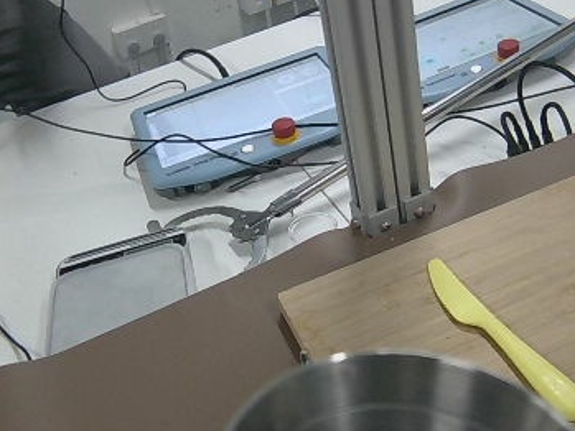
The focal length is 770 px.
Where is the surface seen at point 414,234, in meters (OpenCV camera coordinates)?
(0.104, 0.016, 0.625)

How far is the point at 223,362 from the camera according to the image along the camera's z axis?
56.4 centimetres

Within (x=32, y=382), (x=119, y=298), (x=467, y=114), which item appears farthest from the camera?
(x=467, y=114)

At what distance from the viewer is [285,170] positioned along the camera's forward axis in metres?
0.926

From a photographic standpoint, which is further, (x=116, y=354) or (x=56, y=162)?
(x=56, y=162)

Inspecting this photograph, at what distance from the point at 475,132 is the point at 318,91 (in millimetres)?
227

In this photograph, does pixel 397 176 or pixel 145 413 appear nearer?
pixel 145 413

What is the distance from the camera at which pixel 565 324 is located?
50.7cm

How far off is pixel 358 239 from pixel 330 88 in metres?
0.421

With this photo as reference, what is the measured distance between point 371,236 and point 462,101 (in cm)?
33.2

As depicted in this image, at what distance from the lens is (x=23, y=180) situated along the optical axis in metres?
1.052

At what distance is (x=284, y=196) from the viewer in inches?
33.64

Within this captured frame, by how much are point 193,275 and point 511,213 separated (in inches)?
13.01

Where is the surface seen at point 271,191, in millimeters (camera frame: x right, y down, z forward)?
(-19, -28, 899)

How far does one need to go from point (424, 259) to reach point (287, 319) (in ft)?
0.377

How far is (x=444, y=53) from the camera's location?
1038 millimetres

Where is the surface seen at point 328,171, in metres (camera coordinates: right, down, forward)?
(0.047, -0.049, 0.868)

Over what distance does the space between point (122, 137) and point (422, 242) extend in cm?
61.0

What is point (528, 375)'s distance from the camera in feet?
1.549

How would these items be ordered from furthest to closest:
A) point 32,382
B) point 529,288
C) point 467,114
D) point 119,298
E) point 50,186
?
point 50,186
point 467,114
point 119,298
point 32,382
point 529,288

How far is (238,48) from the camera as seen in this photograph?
1225 mm

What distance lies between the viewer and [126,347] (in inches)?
23.51

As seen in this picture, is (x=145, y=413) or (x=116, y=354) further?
(x=116, y=354)
